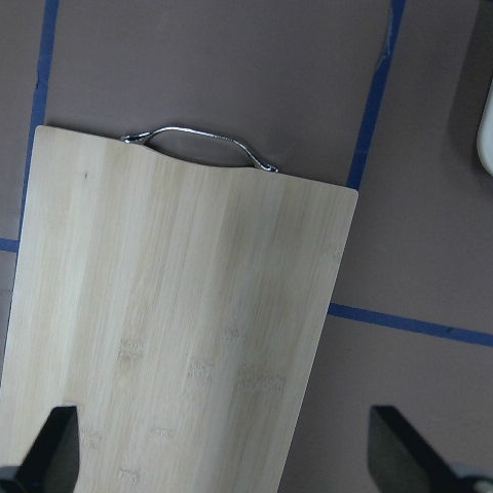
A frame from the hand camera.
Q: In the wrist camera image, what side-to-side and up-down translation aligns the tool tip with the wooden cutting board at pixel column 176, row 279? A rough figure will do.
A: left by 0.02 m, up by 0.01 m
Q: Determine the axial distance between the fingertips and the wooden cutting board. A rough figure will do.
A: 0.21 m
